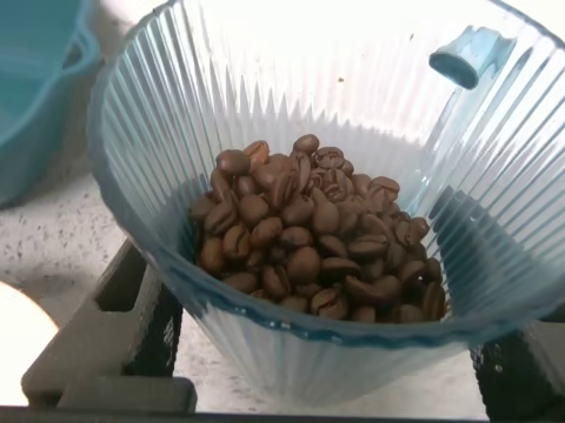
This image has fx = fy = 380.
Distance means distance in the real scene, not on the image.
* **Distance (point (108, 403), point (4, 383)):** 18 centimetres
* **more remote of point (108, 403) and point (14, 56):** point (14, 56)
* **depth reading for point (60, 105):** 23 centimetres
